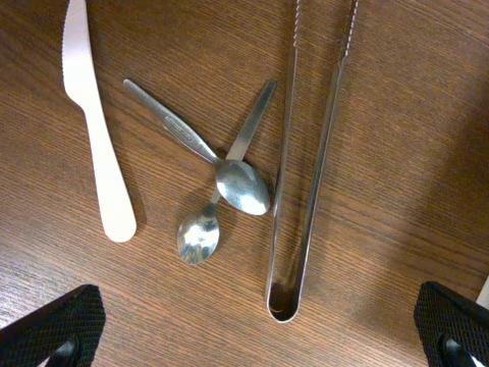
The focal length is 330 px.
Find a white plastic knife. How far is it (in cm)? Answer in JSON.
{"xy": [116, 213], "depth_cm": 22.4}
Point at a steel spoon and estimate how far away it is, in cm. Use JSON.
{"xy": [241, 185], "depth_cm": 22.0}
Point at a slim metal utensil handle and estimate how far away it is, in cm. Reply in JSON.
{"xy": [284, 315], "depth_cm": 22.9}
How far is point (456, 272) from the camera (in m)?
0.234
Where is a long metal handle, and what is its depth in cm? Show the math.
Pixel: (173, 122)
Edges: (125, 79), (216, 162)
Span in pixels = sqrt((216 - 125)^2 + (162 - 79)^2) = 123 px
Real span ≈ 8.6 cm
Distance from the camera = focal length * real span / span in pixels = 330 * 8.6 / 123 = 23.1 cm
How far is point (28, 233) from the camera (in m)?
0.226
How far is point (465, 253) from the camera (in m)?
0.234
